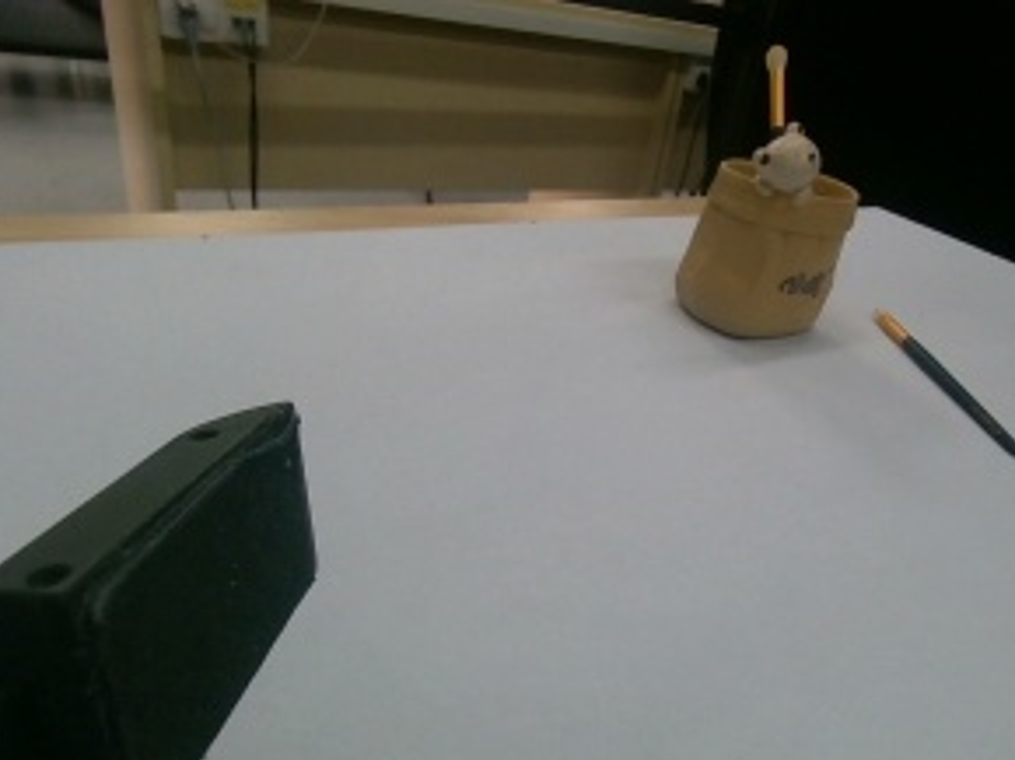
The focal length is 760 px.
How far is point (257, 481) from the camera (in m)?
0.079
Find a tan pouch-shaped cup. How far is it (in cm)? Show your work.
Pixel: (757, 271)
Edge pixels: (737, 333), (782, 193)
Size in the image = sqrt((782 - 737)^2 + (333 - 193)^2) = 147 px
Actual size ≈ 7.2 cm
Depth = focal length * actual size / size in the image = 760 * 7.2 / 147 = 37.2 cm
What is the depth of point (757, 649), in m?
0.216
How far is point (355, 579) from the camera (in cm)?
21.1
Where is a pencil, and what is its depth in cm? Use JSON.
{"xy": [887, 320], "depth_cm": 44.8}
